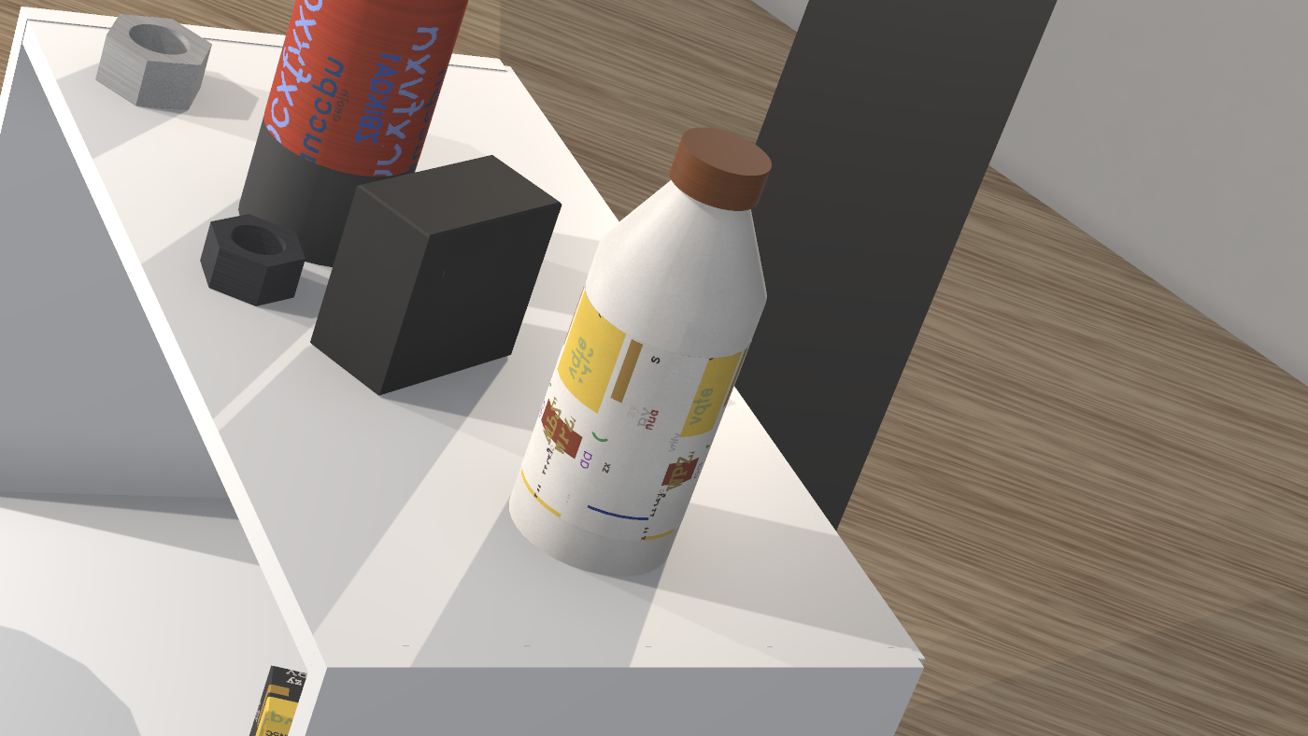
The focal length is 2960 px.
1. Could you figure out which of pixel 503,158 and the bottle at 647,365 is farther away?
pixel 503,158
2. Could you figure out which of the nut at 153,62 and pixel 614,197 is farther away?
pixel 614,197
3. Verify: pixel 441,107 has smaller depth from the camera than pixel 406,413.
nope
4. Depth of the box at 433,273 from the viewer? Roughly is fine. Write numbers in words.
one hundred two centimetres
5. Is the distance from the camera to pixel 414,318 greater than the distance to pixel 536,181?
nope
